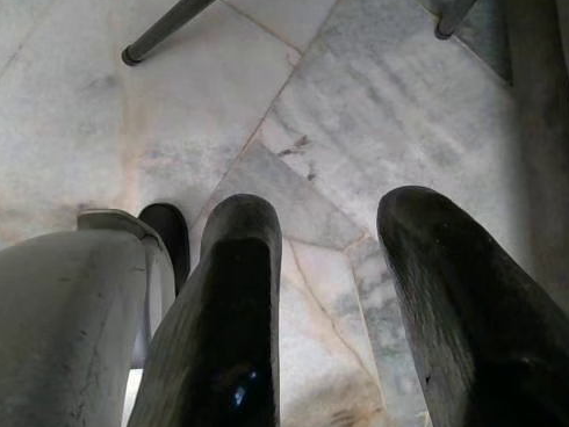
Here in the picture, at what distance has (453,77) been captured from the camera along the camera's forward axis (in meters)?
0.672

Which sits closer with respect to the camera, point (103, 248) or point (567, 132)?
point (103, 248)

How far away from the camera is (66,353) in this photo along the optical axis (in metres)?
0.139

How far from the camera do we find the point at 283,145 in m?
0.651

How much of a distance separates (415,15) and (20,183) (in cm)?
59.3

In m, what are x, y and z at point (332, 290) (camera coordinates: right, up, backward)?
(0.068, -0.109, -0.677)

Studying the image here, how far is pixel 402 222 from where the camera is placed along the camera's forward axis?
0.088 meters

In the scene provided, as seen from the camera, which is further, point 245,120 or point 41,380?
point 245,120

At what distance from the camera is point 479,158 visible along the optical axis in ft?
2.251

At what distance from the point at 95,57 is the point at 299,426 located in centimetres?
58.3

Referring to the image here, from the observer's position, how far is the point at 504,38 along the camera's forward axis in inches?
26.59

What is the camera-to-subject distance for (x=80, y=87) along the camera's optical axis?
607mm

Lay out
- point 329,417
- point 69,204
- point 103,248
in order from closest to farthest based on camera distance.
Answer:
point 103,248
point 69,204
point 329,417

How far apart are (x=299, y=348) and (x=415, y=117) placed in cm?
36.9

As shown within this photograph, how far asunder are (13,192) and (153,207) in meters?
0.187

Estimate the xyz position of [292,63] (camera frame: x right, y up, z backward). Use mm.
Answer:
(11, 209, -642)

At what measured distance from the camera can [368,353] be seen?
27.10 inches

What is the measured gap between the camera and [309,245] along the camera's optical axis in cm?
66.8

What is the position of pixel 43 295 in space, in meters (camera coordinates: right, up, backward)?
(-0.081, -0.027, -0.157)

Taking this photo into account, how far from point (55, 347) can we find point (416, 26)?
25.94 inches

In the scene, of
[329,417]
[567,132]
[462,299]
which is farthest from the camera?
[329,417]

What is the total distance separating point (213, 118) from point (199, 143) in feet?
0.126

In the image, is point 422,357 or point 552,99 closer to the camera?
point 422,357
